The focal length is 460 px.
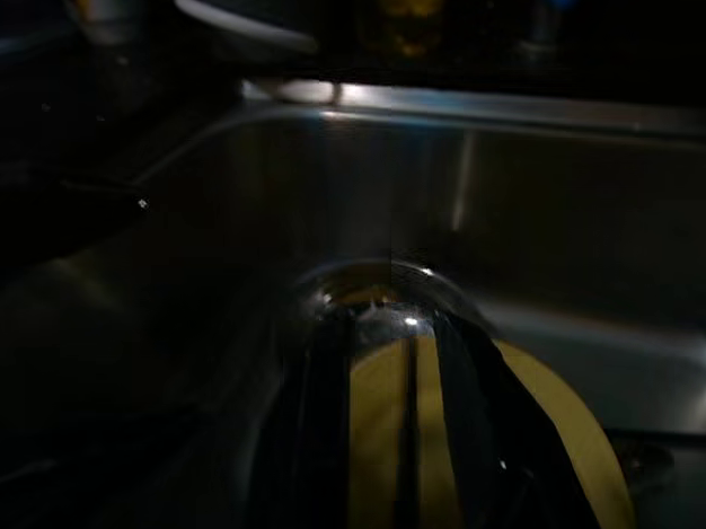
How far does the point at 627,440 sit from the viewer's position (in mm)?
339

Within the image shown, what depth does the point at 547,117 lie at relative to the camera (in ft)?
1.11

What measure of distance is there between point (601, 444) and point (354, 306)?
21.1 cm

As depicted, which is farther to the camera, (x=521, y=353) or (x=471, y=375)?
(x=521, y=353)

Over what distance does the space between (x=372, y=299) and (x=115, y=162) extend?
227mm

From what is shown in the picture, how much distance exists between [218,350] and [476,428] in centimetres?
36.2

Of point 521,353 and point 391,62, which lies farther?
point 391,62

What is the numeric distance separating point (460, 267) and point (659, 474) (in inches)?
8.43

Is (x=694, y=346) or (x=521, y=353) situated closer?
(x=521, y=353)

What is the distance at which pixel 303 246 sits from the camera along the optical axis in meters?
0.44

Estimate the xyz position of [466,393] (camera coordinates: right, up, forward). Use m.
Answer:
(0.021, -0.024, 0.084)

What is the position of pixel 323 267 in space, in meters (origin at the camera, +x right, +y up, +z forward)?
(-0.029, -0.003, 0.437)

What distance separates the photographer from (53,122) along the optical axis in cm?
31.8

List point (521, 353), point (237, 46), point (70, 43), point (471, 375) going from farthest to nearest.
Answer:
point (70, 43) > point (237, 46) > point (521, 353) > point (471, 375)

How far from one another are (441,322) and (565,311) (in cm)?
35.7

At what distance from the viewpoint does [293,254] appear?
1.450ft

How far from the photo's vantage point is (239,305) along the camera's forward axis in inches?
17.14

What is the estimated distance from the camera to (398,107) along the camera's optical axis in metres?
0.37

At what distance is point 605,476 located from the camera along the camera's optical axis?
0.29 meters

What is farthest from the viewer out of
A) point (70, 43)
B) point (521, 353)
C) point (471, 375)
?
point (70, 43)

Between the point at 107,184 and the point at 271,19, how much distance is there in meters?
0.29

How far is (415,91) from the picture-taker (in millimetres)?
371

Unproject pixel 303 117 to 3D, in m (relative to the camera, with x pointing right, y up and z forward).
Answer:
(-0.042, 0.126, 0.390)
